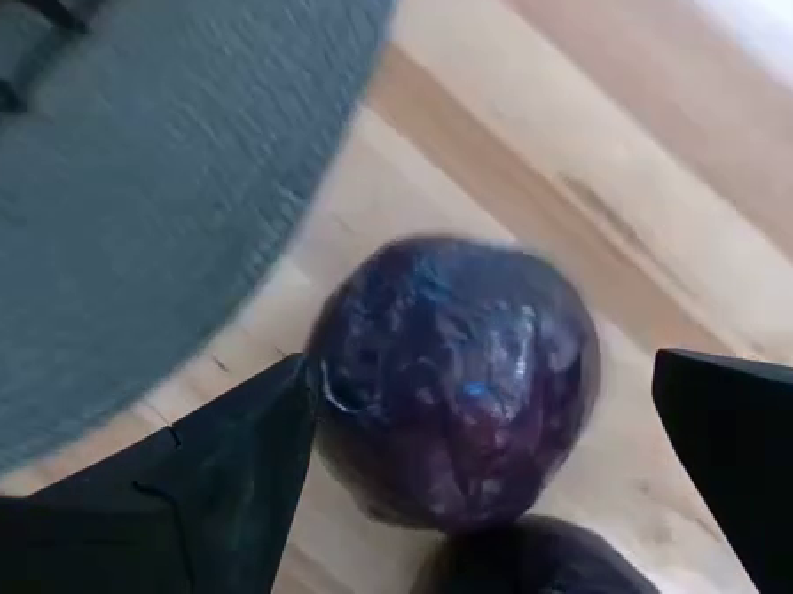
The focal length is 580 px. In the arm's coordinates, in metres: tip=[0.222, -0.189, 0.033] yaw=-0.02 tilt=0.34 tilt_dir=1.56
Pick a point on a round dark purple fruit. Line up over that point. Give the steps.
Round dark purple fruit: at (451, 376)
Going straight down, the gripper lands at: (487, 373)
Gap right in the image ≈ -0.007 m
Gap up in the image ≈ 0.001 m
Image right, in the arm's axes = (cos(yaw), sin(yaw)) = (cos(-0.02), sin(-0.02)) = (1.000, -0.020)
Image up, in the arm's axes = (-sin(yaw), cos(yaw)) = (0.020, 1.000)
Move = gap right · image right + gap up · image up = -0.007 · (1.000, -0.020) + 0.001 · (0.020, 1.000) = (-0.007, 0.001) m
Goal = tip + move = (0.222, -0.189) + (-0.007, 0.001) = (0.215, -0.188) m
Length of the move = √((-0.007)² + 0.001²) = 0.007 m
Lined up before the move (within 0.02 m)? 0.007 < 0.02, so yes
